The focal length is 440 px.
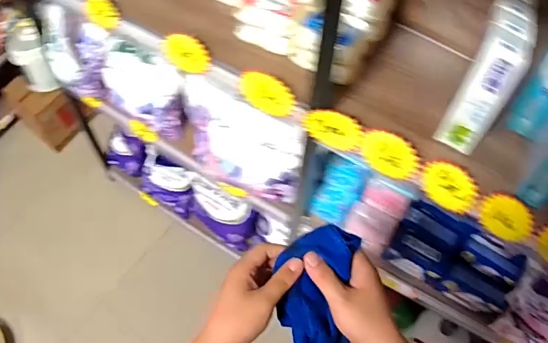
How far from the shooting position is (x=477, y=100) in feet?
1.848

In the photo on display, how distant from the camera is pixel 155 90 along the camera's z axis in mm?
1071

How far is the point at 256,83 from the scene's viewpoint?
0.699 meters

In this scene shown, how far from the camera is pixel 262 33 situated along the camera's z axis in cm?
72.5

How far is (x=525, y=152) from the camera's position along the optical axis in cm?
71.6

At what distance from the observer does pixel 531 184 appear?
60.4 centimetres

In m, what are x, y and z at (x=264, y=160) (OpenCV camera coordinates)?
(-0.020, -0.024, 0.958)

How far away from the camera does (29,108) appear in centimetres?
176.9

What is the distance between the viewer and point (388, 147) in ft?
2.164

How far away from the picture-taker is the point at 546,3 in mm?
543

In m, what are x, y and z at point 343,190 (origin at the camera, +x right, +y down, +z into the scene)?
(0.158, 0.044, 0.990)
